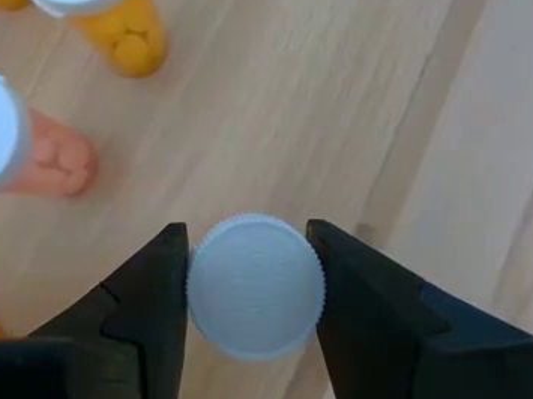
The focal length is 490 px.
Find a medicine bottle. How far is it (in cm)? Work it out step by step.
Pixel: (255, 287)
Edges: (255, 213), (255, 359)
Size in pixels = 359 - 213 = 146 px
True size ≈ 2.7 cm
Depth = focal length · true size / size in pixels = 490 · 2.7 / 146 = 9.1 cm
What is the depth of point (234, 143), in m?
0.157
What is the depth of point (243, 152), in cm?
15.6
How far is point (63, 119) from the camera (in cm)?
16.1
